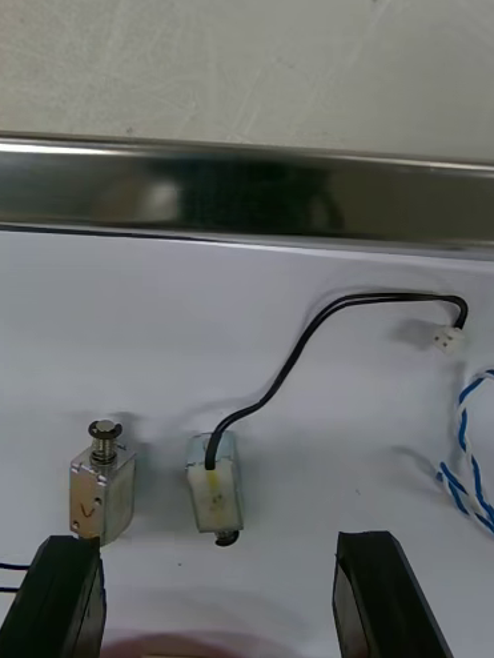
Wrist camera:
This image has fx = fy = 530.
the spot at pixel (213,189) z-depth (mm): 71
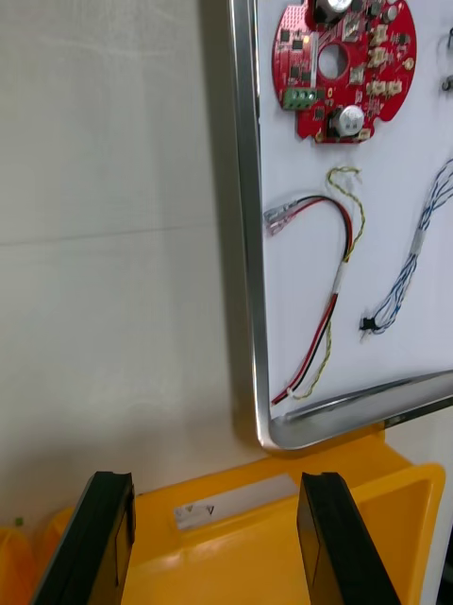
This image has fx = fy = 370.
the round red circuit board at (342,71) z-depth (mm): 230
